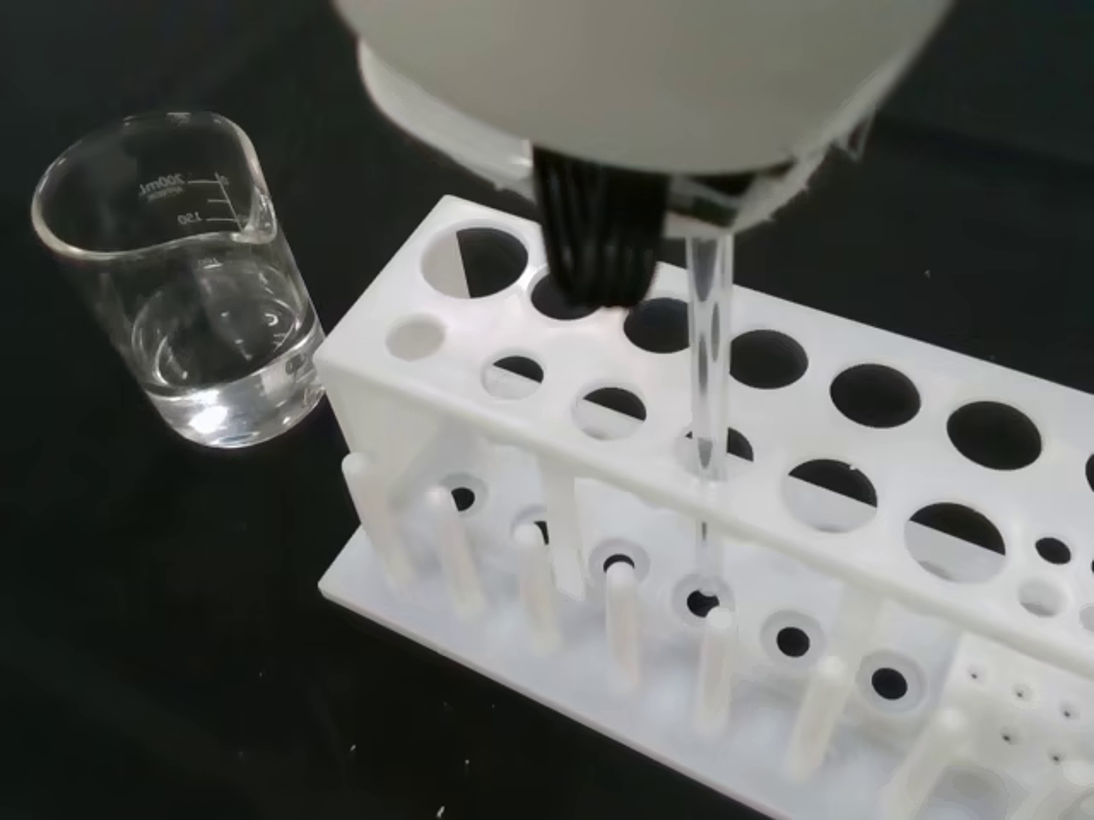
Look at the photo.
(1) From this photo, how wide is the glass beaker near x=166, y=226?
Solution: approximately 6.6 cm
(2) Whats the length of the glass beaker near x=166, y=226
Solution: approximately 11.3 cm
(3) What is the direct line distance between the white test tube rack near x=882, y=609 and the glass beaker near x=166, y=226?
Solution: approximately 26.7 cm
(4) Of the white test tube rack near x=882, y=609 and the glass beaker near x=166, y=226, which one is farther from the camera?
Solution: the glass beaker
